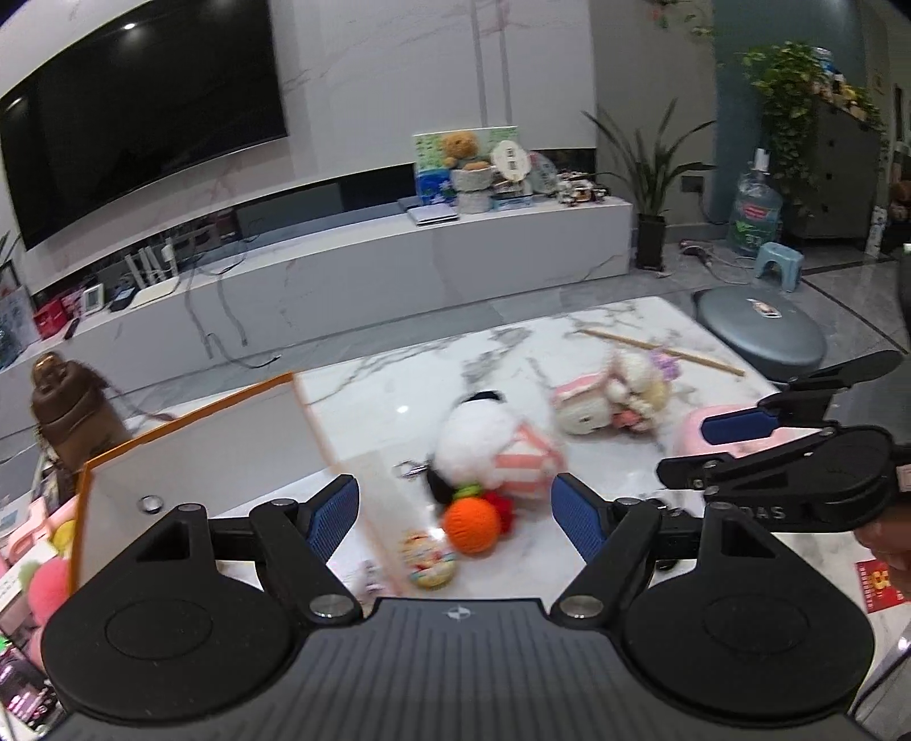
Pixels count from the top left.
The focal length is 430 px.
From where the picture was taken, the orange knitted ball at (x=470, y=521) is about 11.5 in away.
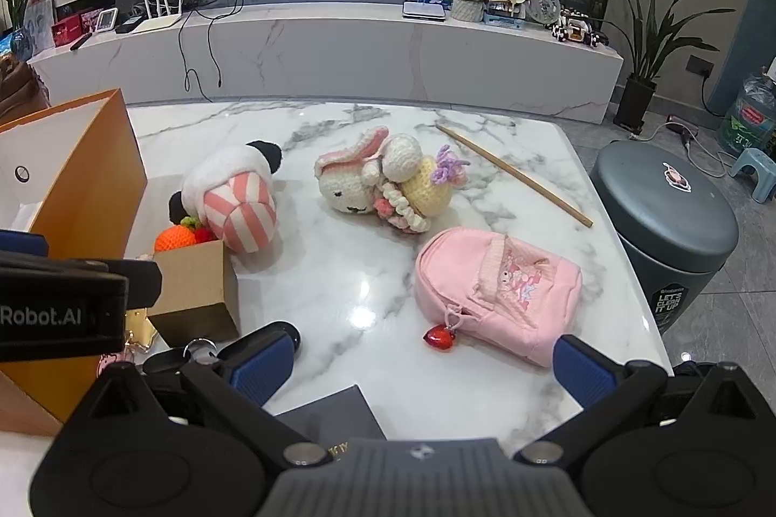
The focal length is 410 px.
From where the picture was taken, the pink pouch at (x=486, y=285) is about 10.4 in away.
